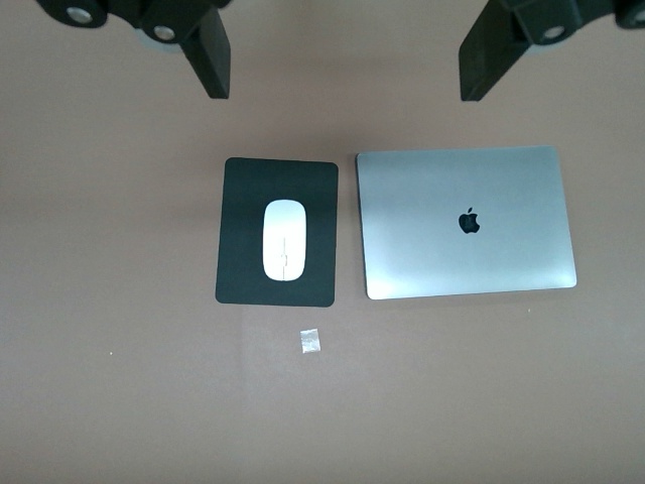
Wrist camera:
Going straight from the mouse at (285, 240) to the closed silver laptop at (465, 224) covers 26 cm.
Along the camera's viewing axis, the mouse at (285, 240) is 55 cm out.
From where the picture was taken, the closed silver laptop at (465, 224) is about 56 cm away.
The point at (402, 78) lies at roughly 60 cm from the camera.
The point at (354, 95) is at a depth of 59 cm.
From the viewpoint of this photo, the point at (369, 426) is 52 cm away.
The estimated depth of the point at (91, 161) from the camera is 56 cm.
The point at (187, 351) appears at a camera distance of 52 cm.
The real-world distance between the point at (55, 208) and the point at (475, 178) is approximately 60 cm.
